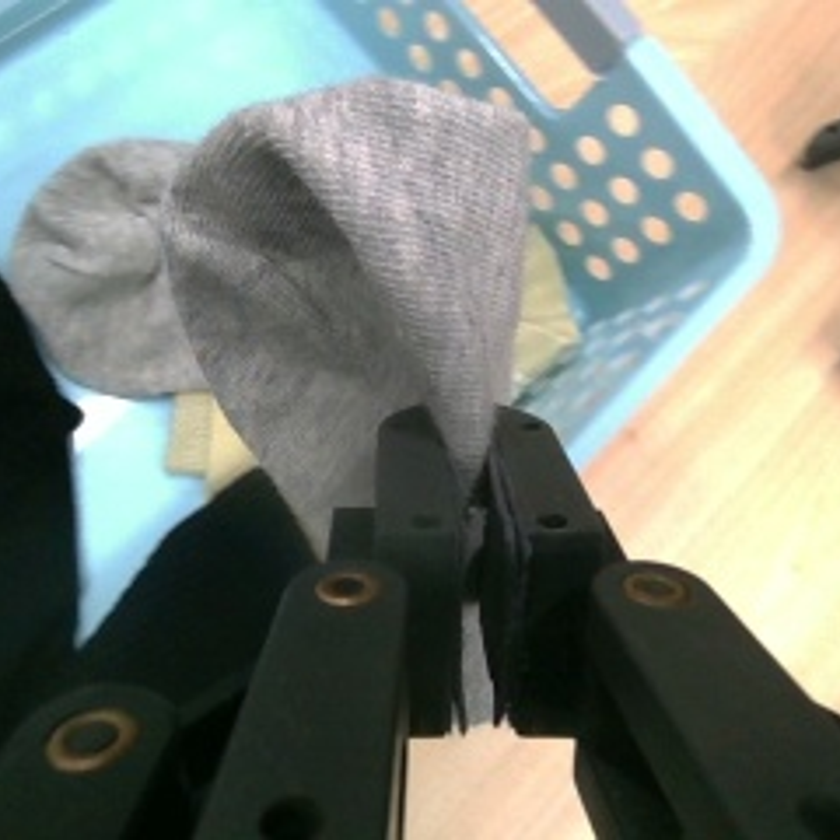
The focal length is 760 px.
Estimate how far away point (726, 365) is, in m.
0.29
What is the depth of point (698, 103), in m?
0.19
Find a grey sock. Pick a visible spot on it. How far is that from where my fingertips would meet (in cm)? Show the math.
Where the fingertips would meet: pixel (450, 470), depth ≈ 11.4 cm
Grey sock: pixel (89, 274), depth ≈ 20.2 cm
Forward = object depth - fingertip depth = 20.2 - 11.4 = 8.8 cm
Right of the fingertips ≈ -8.9 cm
Down from the fingertips ≈ -4.6 cm
Distance = √(forward² + right² + down²) = √(8.8² + (-8.9)² + (-4.6)²) = 13.3 cm
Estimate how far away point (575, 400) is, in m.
0.20
